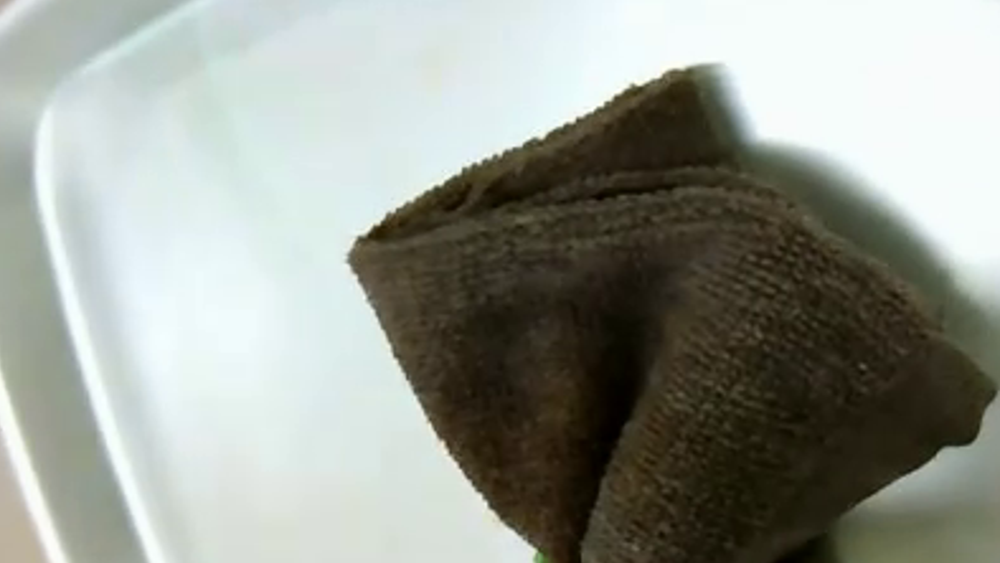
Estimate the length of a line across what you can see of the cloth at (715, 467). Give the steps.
Actual size ≈ 6.5 cm
Edge pixels: (530, 543), (974, 362)
Apparent size = √((974 - 530)² + (543 - 362)²) = 479 px
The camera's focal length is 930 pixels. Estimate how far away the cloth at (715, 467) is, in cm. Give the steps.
Distance = focal length × actual size / apparent size = 930 × 6.5 / 479 = 12.6 cm
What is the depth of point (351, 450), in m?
0.201
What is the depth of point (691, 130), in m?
0.138
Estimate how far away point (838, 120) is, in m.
0.135
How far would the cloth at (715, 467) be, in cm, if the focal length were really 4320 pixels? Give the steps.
Distance = focal length × actual size / apparent size = 4320 × 6.5 / 479 = 58.6 cm
